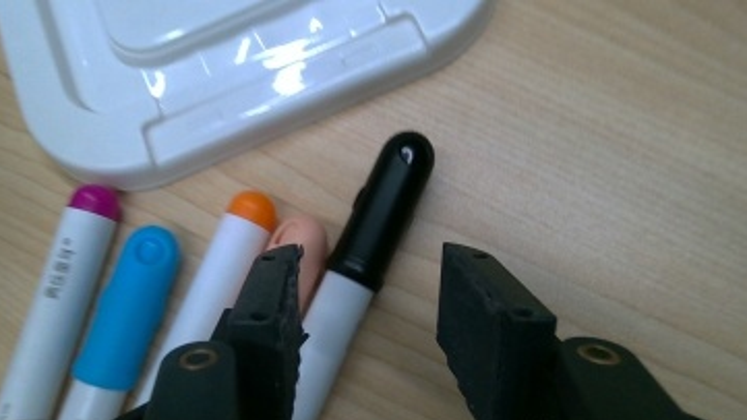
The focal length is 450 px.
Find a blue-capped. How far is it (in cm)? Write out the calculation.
Position in the image: (127, 311)
Endpoints: (90, 322), (149, 346)
Size in pixels = sqrt((149 - 90)^2 + (346 - 322)^2) = 64 px
Actual size: about 1.8 cm
Distance = focal length * actual size / size in pixels = 450 * 1.8 / 64 = 12.7 cm
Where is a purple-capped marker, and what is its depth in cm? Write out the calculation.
Position in the image: (65, 284)
Endpoints: (31, 302), (83, 321)
Size in pixels = sqrt((83 - 31)^2 + (321 - 302)^2) = 55 px
Actual size: about 1.5 cm
Distance = focal length * actual size / size in pixels = 450 * 1.5 / 55 = 12.3 cm
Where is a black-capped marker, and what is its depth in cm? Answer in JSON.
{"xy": [377, 222], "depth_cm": 12.4}
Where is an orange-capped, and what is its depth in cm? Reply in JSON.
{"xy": [232, 265], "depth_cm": 12.8}
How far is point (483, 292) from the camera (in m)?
0.078
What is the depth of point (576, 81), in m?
0.141
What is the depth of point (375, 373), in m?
0.131
